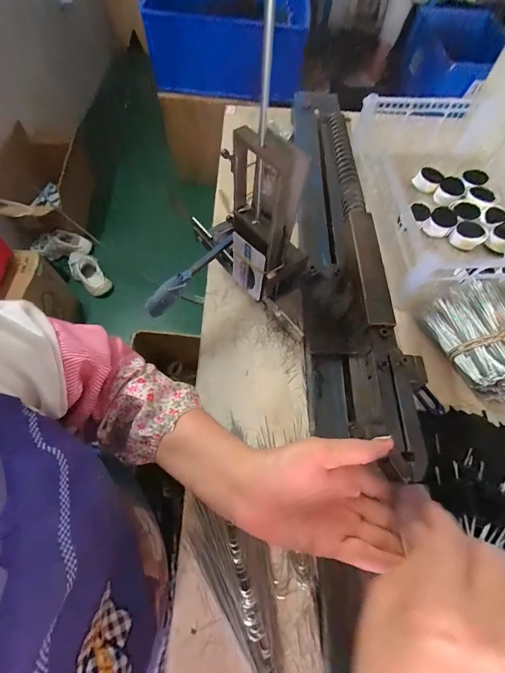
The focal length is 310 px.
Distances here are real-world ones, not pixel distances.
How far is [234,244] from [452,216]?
433mm

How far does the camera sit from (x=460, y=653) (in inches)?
5.89

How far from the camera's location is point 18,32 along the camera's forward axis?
607 mm

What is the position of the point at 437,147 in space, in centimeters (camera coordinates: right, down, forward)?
(38.8, -39.8, 64.7)

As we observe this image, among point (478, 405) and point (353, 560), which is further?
point (478, 405)

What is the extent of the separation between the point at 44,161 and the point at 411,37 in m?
1.696

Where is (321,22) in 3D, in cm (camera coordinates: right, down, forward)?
(27.4, -125.0, 122.7)

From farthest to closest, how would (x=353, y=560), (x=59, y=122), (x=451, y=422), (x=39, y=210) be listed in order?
(x=39, y=210)
(x=59, y=122)
(x=451, y=422)
(x=353, y=560)

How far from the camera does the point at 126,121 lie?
29.48 inches

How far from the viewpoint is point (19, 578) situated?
154 mm

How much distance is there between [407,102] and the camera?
55.8cm

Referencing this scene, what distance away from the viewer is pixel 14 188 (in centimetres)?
149.4

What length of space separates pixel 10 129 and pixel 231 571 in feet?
5.054

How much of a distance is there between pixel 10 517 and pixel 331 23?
1.811 meters

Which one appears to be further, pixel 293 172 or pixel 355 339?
pixel 355 339

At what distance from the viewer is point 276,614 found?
339 mm

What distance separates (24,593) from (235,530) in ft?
0.819

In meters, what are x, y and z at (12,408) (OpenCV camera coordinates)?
(-0.157, 0.047, 0.202)

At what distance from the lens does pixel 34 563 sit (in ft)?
0.531

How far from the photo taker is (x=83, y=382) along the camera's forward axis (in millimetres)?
272

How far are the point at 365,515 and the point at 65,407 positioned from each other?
10.42 inches

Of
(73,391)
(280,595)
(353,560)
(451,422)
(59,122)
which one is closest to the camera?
(353,560)

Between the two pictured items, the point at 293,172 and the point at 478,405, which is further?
the point at 478,405
